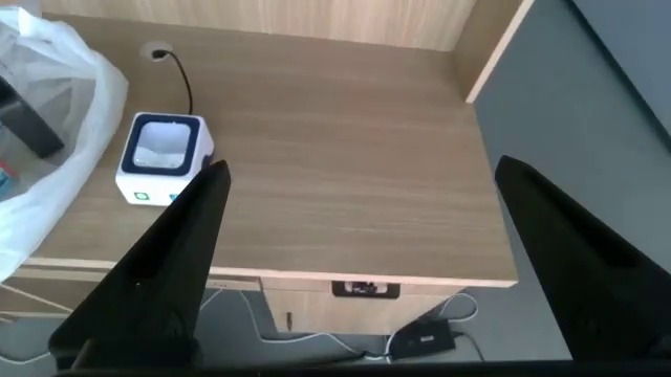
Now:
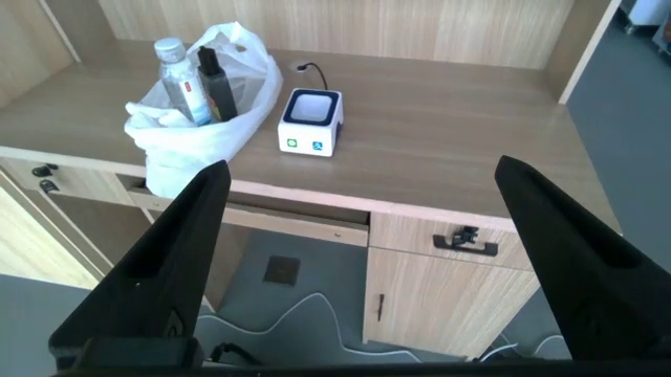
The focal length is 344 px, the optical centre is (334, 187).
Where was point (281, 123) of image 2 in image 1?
[120, 173]
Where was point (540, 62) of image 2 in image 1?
[450, 42]
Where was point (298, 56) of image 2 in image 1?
[153, 32]
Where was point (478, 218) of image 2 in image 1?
[375, 277]
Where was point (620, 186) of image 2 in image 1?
[518, 138]
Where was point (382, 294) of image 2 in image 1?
[288, 312]
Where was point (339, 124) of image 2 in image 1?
[206, 157]
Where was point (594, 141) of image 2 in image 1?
[500, 90]
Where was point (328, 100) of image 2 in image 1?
[186, 130]
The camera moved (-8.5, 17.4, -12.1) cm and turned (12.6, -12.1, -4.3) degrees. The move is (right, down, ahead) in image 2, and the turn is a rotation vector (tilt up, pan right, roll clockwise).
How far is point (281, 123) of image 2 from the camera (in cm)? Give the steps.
Same point in image 1: (120, 173)
Lens distortion: small
Corrected for the turn = (120, 173) rotated by (-12.6, 12.1, 4.3) degrees = (208, 235)
Shift in y = 235 - 123 = 112 px
Pixels from centre = 235 - 187 = 48 px
Depth = (focal length · move down - pixels from centre · move ahead) / shift = (344 · 17.4 - 48 · (-12.1)) / 112 = (5985.6 - (-580.8)) / 112 = 6566.4 / 112 = 58.6 cm
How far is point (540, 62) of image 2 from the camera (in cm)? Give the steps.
Same point in image 1: (450, 42)
Lens distortion: small
Corrected for the turn = (450, 42) rotated by (-12.6, 12.1, 4.3) degrees = (536, 127)
Shift in y = 127 - 62 = 65 px
Pixels from centre = 127 - 187 = -60 px
Depth = (focal length · move down - pixels from centre · move ahead) / shift = (344 · 17.4 - (-60) · (-12.1)) / 65 = (5985.6 - 726) / 65 = 5259.6 / 65 = 80.9 cm
